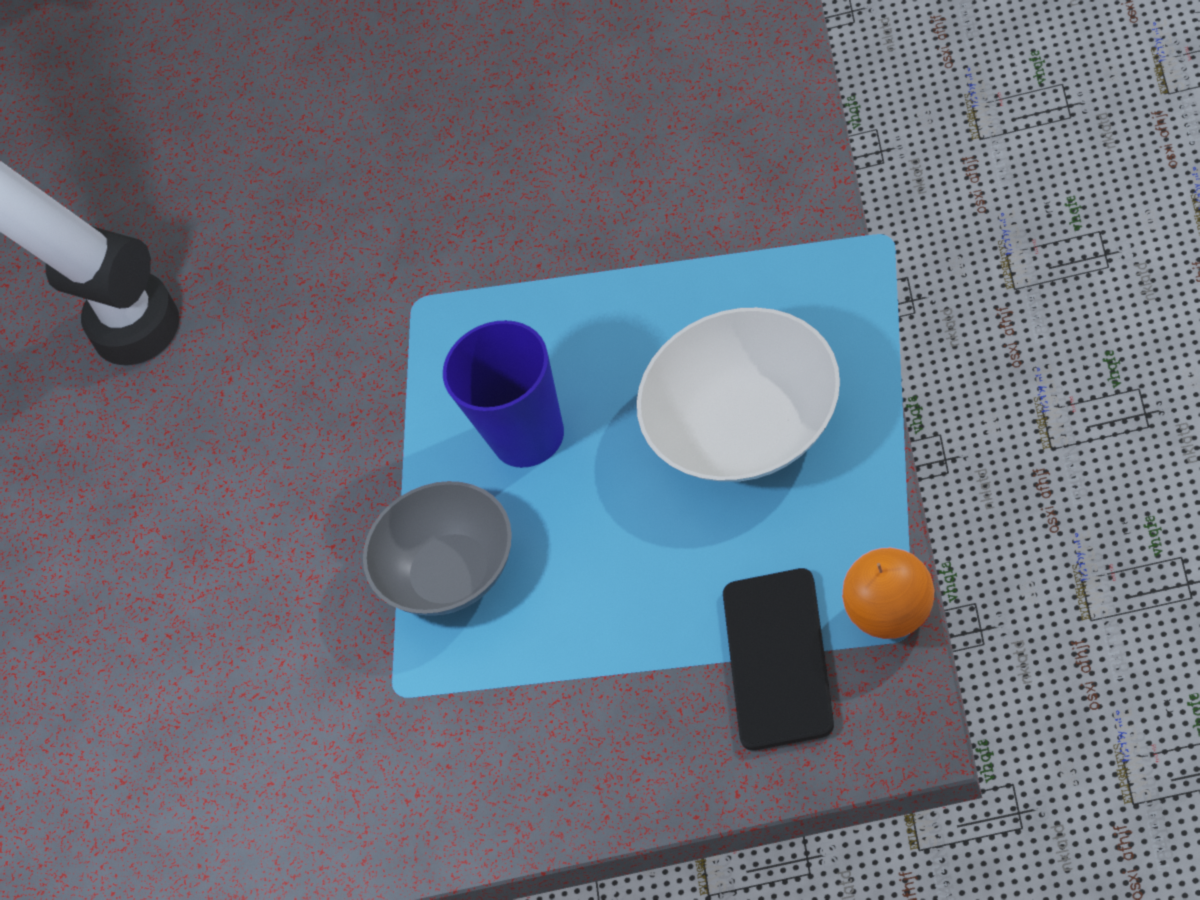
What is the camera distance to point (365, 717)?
2.568m

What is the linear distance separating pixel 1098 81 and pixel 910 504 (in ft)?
4.836

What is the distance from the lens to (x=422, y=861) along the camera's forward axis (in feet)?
8.165

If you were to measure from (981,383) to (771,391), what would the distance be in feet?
3.702

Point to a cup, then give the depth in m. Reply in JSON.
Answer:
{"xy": [507, 391], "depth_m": 2.669}

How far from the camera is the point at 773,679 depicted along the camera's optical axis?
2.492 metres

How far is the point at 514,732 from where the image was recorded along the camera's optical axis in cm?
253.0

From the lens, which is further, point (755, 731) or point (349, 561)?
point (349, 561)

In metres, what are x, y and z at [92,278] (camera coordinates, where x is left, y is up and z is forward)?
(0.401, 0.136, 2.723)

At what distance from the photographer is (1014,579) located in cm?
358.5

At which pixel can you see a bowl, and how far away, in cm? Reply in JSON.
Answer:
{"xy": [738, 394], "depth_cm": 264.2}

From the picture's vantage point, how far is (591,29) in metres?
2.888

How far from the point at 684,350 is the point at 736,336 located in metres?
0.042

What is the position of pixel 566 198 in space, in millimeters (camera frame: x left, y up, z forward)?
(27, 204, 2794)

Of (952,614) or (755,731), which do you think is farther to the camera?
(952,614)

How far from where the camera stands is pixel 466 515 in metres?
2.628

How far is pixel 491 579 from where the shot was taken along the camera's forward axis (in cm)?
256.3

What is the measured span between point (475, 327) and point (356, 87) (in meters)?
0.383

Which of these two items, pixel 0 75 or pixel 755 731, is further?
pixel 0 75
